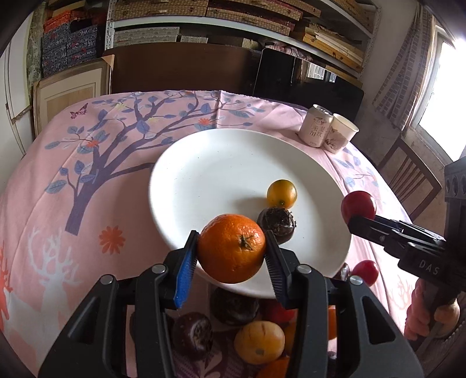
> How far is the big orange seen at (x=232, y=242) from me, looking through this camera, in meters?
0.095
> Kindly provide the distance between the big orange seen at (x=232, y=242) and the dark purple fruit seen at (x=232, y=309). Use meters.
0.073
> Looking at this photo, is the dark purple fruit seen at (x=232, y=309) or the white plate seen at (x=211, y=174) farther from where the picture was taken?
white plate
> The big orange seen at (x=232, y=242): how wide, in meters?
0.040
